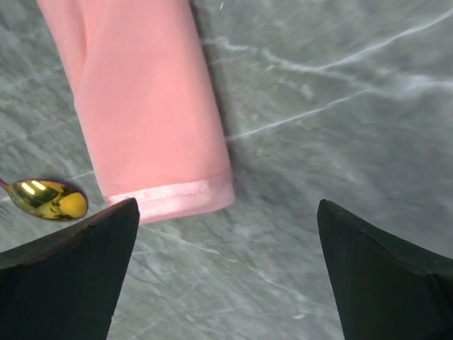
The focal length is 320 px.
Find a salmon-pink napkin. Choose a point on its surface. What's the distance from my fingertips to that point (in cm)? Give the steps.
Where the fingertips would meet: at (226, 208), depth ~ 14.9 cm
Salmon-pink napkin: at (123, 32), depth ~ 16.5 cm
Ahead = object depth - fingertip depth = 16.5 - 14.9 = 1.6 cm
Right of the fingertips ~ -5.4 cm
Down from the fingertips ~ -8.9 cm
Straight-line distance = sqrt(ahead**2 + right**2 + down**2) = sqrt(1.6**2 + (-5.4)**2 + (-8.9)**2) = 10.5 cm
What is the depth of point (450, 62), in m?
0.160
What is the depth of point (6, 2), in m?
0.195
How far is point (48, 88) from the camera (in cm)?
21.3
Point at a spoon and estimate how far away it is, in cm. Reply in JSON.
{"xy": [46, 198], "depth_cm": 23.6}
